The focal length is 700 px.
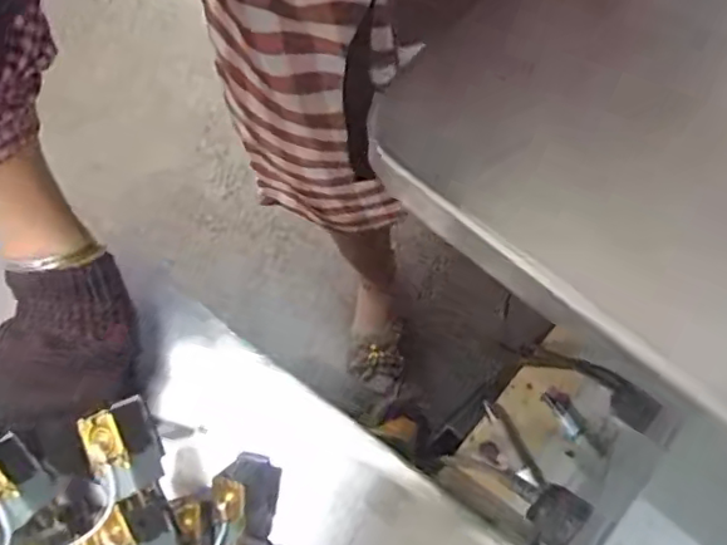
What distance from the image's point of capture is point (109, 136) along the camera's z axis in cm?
128.6

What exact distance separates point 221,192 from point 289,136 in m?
0.819

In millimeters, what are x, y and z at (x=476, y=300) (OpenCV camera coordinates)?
(197, 49, 1231)

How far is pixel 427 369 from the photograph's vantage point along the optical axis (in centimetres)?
117.8

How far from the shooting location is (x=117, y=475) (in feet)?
1.299

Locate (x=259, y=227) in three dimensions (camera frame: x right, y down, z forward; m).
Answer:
(-0.195, -0.083, 1.317)

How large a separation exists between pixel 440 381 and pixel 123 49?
0.833 metres

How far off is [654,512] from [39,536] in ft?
1.157

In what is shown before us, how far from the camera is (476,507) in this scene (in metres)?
0.518

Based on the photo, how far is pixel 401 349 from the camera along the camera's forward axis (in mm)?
1175

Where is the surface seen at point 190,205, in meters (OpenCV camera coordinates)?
(-0.326, -0.126, 1.327)

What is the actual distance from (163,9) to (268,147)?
87.6cm

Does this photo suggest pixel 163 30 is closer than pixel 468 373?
No

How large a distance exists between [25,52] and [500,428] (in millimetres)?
401

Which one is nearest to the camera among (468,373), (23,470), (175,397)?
(23,470)

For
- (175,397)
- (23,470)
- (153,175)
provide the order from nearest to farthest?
(23,470), (175,397), (153,175)

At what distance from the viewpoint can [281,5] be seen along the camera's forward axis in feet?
1.339

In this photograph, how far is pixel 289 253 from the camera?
1.298 meters

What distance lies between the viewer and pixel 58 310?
455 millimetres

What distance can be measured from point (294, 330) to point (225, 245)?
219 millimetres

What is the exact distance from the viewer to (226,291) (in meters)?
1.276

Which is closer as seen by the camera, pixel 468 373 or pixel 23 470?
pixel 23 470

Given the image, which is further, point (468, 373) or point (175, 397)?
point (468, 373)
